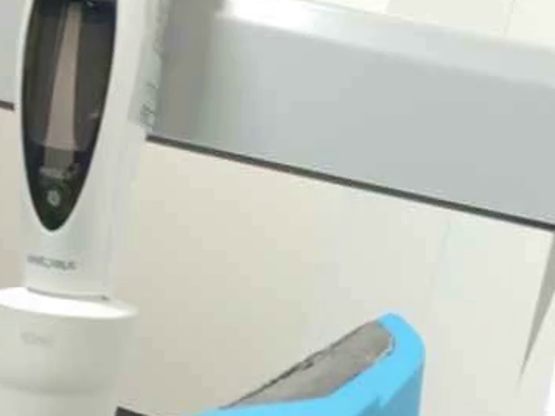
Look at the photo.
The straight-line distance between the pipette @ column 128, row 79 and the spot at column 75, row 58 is 0.013 metres.
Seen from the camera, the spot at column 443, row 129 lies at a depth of 0.192 metres.
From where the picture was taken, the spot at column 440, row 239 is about 0.337 metres away.
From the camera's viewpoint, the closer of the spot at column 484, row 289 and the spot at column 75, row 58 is the spot at column 75, row 58.
